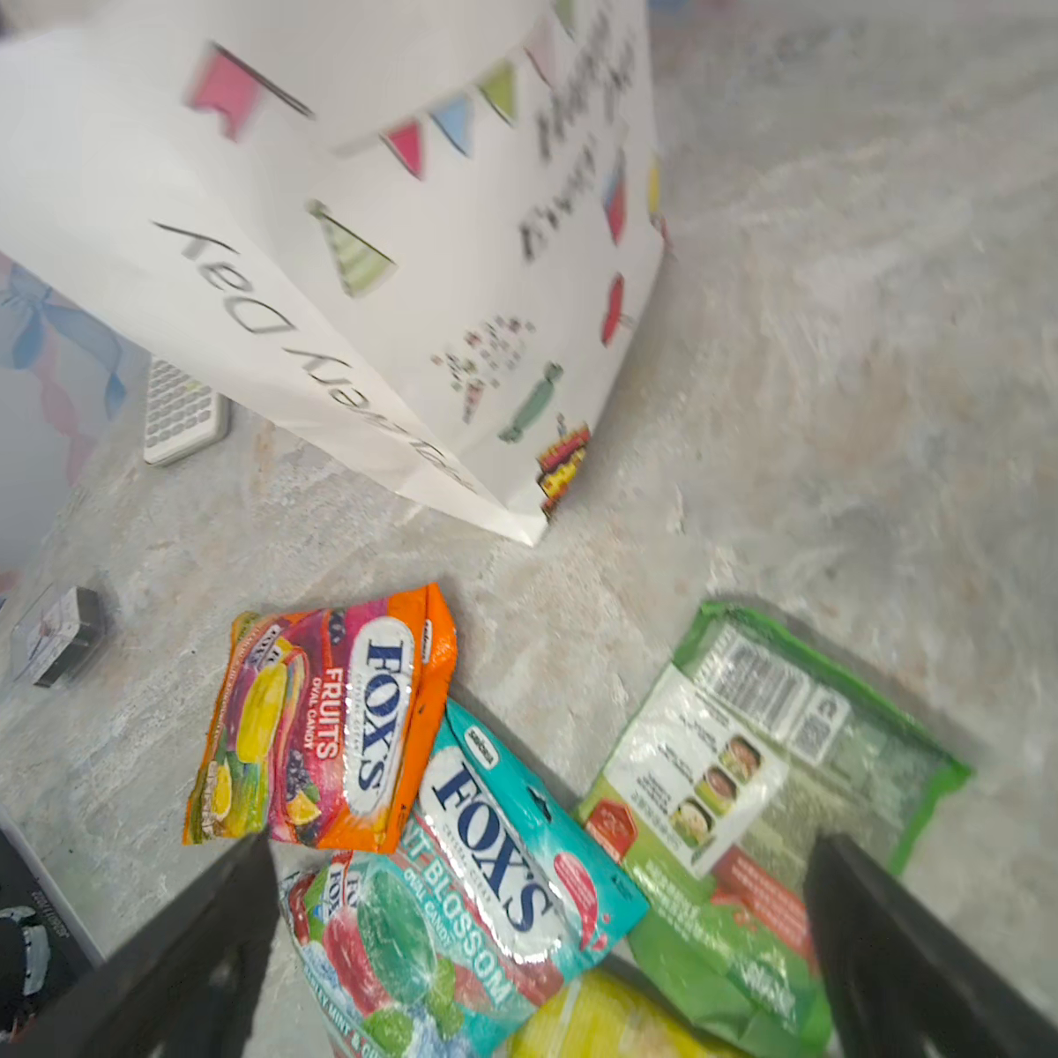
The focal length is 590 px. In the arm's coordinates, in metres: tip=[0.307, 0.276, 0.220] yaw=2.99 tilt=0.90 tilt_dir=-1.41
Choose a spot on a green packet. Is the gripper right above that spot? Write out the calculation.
Green packet: pixel (763, 755)
Spot straight below the gripper: (698, 807)
Gap right in the picture: about 0.030 m
Gap up in the picture: about 0.020 m
Picture right, in the arm's axes = (cos(yaw), sin(yaw)) = (cos(2.99), sin(2.99)) = (-0.989, 0.151)
Picture up, in the arm's axes = (-sin(yaw), cos(yaw)) = (-0.151, -0.989)
Move = gap right * picture right + gap up * picture up = 0.030 * (-0.989, 0.151) + 0.020 * (-0.151, -0.989) = (-0.033, -0.015) m
Goal = tip + move = (0.307, 0.276) + (-0.033, -0.015) = (0.274, 0.261) m
Length of the move = sqrt((-0.033)^2 + (-0.015)^2) = 0.036 m
Lined up (within 0.02 m)? 0.036 >= 0.02, so no
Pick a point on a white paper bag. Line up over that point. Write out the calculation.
White paper bag: pixel (346, 200)
Spot straight below the gripper: (698, 807)
Gap right in the picture: about -0.052 m
Gap up in the picture: about 0.148 m
Picture right, in the arm's axes = (cos(yaw), sin(yaw)) = (cos(2.99), sin(2.99)) = (-0.989, 0.151)
Picture up, in the arm's axes = (-sin(yaw), cos(yaw)) = (-0.151, -0.989)
Move = gap right * picture right + gap up * picture up = -0.052 * (-0.989, 0.151) + 0.148 * (-0.151, -0.989) = (0.029, -0.154) m
Goal = tip + move = (0.307, 0.276) + (0.029, -0.154) = (0.336, 0.122) m
Length of the move = sqrt(0.029^2 + (-0.154)^2) = 0.157 m
Lined up already (within 0.02 m)? 0.157 >= 0.02, so no
